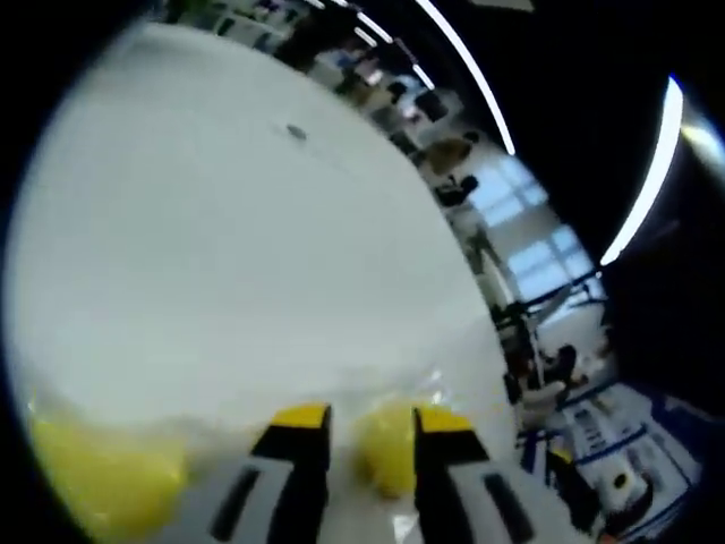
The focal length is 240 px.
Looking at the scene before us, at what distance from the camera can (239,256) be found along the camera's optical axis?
0.443ft

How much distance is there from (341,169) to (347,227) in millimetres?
129

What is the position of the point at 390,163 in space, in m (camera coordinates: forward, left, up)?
(0.589, -0.047, 0.363)

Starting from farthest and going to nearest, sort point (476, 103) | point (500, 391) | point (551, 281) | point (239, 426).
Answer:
1. point (476, 103)
2. point (551, 281)
3. point (500, 391)
4. point (239, 426)

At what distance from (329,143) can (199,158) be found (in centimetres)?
25.9

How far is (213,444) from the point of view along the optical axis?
0.075m

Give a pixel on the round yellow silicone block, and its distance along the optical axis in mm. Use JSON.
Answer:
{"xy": [385, 451], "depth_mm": 127}

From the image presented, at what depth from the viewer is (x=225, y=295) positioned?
118mm

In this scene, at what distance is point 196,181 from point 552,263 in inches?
177.91

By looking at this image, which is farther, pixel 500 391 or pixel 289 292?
pixel 500 391

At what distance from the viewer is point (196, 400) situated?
8.0 centimetres

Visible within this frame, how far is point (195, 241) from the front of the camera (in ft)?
0.365

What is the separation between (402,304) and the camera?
275mm

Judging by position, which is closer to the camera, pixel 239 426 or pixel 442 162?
pixel 239 426

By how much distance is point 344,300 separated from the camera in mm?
198

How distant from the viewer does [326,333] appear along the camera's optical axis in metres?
0.168

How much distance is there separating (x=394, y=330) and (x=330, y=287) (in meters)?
0.084

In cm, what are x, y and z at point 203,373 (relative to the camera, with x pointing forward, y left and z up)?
(8.9, 8.3, -3.9)
